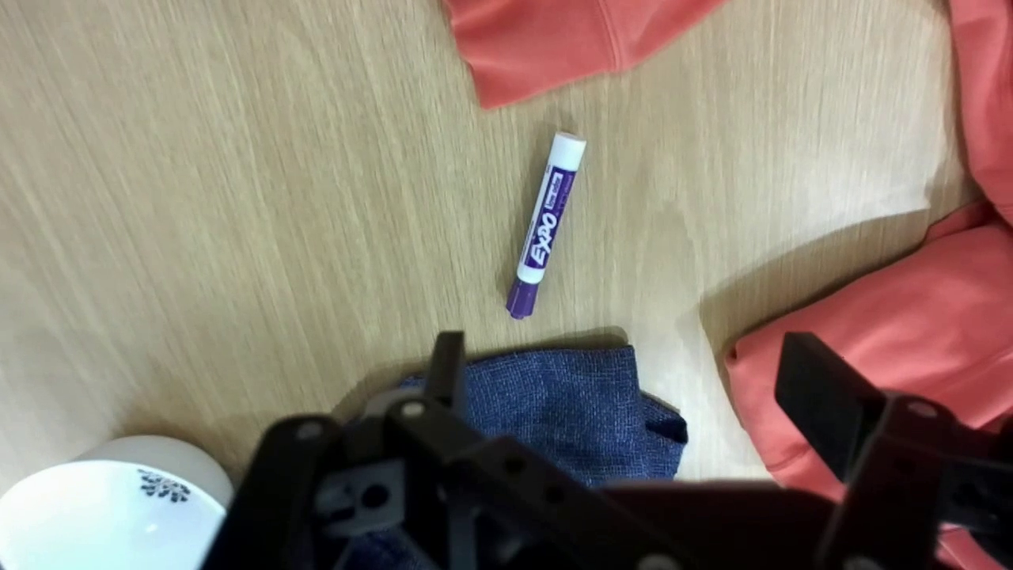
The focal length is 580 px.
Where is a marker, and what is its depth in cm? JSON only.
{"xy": [544, 228], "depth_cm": 33.9}
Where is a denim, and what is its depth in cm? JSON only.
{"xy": [559, 403], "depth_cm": 41.1}
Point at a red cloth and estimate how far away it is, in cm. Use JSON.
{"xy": [546, 48], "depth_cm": 30.2}
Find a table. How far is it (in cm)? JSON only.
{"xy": [261, 199], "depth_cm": 33.7}
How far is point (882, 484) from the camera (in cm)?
8.7
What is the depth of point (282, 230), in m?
0.346
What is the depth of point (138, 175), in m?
0.326
